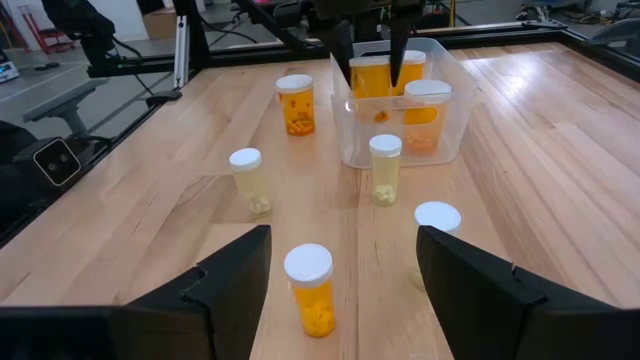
Relative to my fingers, the single large orange bottle is on my left.
Along the tool axis, the single large orange bottle sits beyond the tool tip by 29.9 cm.
